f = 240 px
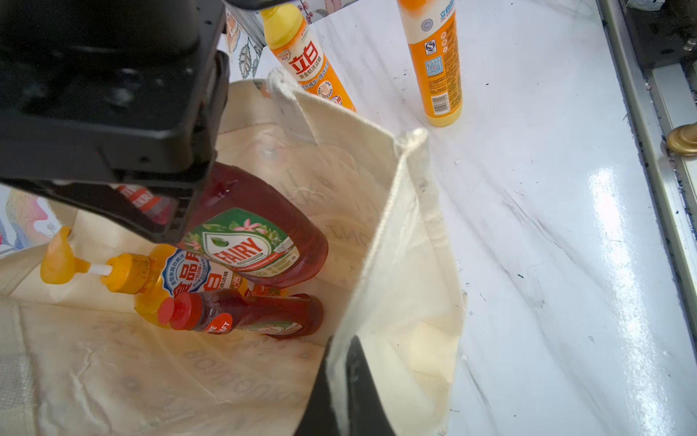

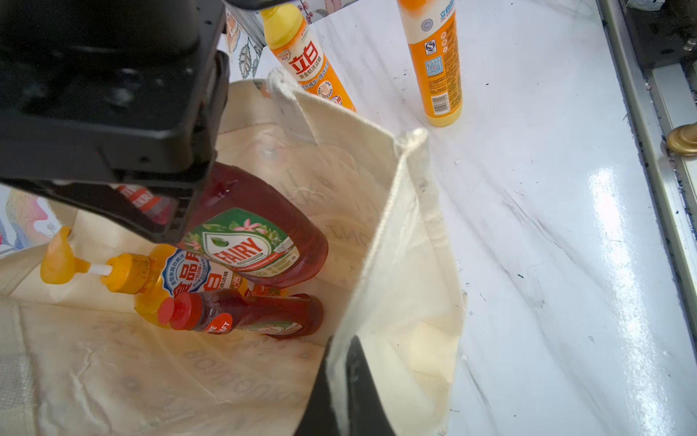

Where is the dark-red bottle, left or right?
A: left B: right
A
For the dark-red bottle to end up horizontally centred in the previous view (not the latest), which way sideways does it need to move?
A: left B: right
B
